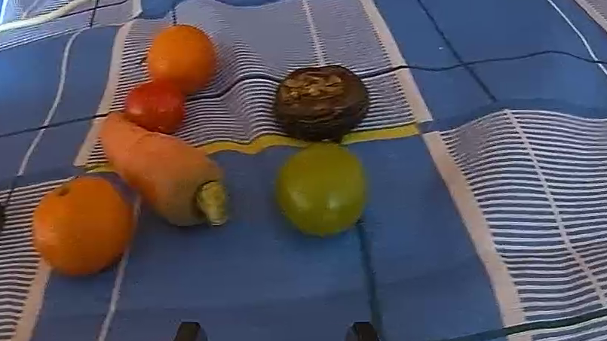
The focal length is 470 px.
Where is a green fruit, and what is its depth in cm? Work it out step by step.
Location: (321, 188)
Endpoints: (321, 143), (321, 237)
Apparent size = 237 − 143 = 94 px
True size ≈ 3.4 cm
Depth = focal length × true size ÷ apparent size = 470 × 3.4 ÷ 94 = 17.0 cm
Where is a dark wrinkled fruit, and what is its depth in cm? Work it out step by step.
Location: (321, 101)
Endpoints: (273, 103), (369, 103)
Apparent size = 369 − 273 = 96 px
True size ≈ 4.3 cm
Depth = focal length × true size ÷ apparent size = 470 × 4.3 ÷ 96 = 21.1 cm
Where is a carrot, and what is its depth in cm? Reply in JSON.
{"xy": [165, 172], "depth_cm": 17.1}
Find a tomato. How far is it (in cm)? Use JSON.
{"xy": [155, 108], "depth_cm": 21.6}
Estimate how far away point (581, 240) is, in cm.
14.6
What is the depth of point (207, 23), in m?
0.288
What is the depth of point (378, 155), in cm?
19.5
